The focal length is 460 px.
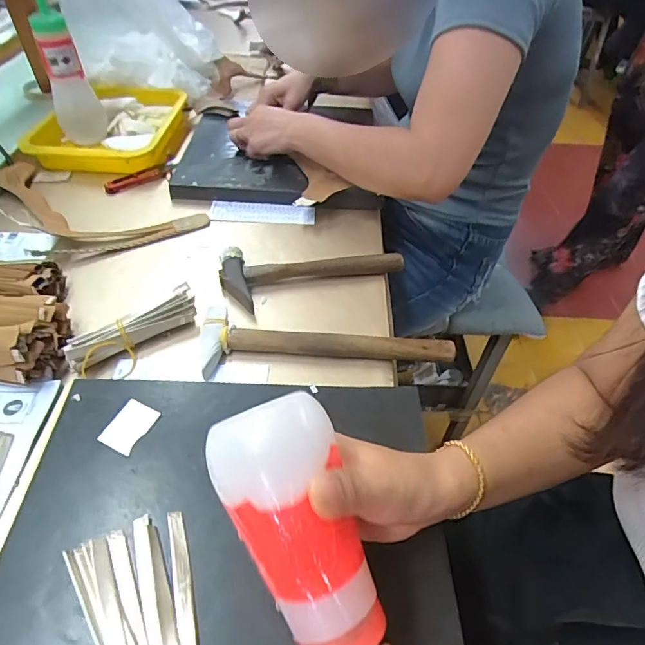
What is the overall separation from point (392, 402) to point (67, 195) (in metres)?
0.538

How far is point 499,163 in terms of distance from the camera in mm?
625

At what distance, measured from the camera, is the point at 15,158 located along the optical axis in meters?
0.640

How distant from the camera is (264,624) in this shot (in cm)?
28.6

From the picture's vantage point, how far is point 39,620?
27.9cm

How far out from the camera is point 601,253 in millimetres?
1345

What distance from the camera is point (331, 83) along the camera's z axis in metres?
0.772

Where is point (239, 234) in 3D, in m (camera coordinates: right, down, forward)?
(-0.108, -0.114, 0.593)

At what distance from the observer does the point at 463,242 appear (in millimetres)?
699

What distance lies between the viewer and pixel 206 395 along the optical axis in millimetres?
395

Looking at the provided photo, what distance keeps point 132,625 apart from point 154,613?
0.013 meters

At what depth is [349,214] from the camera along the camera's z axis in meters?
0.636

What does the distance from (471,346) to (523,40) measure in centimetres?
83.4

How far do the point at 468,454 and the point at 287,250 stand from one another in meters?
0.351

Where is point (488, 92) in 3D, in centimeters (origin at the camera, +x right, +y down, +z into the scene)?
(17.1, -23.6, 46.9)

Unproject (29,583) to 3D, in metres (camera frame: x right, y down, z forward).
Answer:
(-0.187, 0.166, 0.291)

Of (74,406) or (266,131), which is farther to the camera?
(266,131)

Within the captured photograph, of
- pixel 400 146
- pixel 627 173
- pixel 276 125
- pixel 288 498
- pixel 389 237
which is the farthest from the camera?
pixel 627 173

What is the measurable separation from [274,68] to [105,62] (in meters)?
0.326

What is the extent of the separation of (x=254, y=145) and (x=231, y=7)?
899mm

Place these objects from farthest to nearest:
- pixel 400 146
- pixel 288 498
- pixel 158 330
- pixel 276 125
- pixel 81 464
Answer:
pixel 276 125, pixel 400 146, pixel 158 330, pixel 81 464, pixel 288 498

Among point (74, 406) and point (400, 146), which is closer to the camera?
point (74, 406)

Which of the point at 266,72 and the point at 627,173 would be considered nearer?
the point at 266,72
